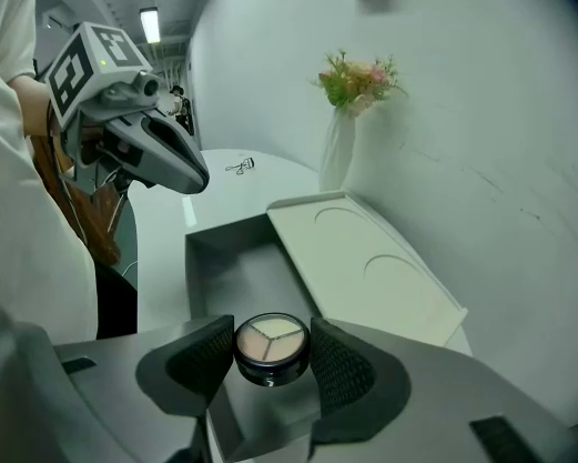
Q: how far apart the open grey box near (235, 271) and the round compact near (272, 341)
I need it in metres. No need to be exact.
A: I'd say 0.15 metres.
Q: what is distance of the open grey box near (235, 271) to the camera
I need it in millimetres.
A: Looks like 228 millimetres.
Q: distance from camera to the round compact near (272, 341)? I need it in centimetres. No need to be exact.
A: The depth is 9 centimetres.
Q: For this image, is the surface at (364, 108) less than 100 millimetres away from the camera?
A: no
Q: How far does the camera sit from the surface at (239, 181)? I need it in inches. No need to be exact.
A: Somewhere near 18 inches.
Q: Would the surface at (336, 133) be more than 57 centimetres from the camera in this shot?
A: no
